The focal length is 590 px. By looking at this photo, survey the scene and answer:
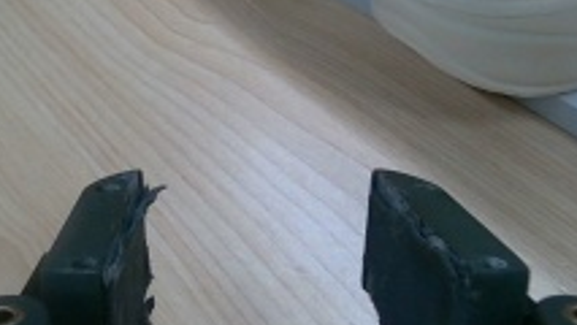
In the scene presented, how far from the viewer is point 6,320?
66 millimetres

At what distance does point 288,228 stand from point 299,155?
0.094ft

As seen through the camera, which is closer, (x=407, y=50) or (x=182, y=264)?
(x=182, y=264)

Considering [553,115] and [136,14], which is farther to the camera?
[136,14]

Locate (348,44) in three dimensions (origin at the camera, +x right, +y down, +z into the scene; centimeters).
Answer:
(2.2, -4.6, 23.7)

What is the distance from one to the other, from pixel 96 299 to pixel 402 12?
146 mm

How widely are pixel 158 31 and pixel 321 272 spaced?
0.446ft

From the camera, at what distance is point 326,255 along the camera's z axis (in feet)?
0.63

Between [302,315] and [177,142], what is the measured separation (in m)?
0.08

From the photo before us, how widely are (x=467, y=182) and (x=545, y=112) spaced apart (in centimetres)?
3.5

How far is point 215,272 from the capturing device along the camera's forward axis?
194 millimetres

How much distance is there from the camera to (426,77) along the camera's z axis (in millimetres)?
223

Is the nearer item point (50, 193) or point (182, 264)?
point (182, 264)

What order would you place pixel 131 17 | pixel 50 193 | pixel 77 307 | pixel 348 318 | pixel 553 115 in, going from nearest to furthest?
pixel 77 307 → pixel 348 318 → pixel 553 115 → pixel 50 193 → pixel 131 17

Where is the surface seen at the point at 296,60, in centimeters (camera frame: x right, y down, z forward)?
(0.2, -4.0, 23.7)

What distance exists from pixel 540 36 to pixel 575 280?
6.9 cm

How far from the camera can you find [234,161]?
0.711 feet

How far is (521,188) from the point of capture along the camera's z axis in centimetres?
19.4

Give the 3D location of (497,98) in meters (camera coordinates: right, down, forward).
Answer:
(0.070, -0.022, 0.213)

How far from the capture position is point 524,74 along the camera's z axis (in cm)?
18.2

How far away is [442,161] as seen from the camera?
0.667ft

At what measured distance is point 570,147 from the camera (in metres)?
0.20

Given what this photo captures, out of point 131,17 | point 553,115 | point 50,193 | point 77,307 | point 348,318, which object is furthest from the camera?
point 131,17
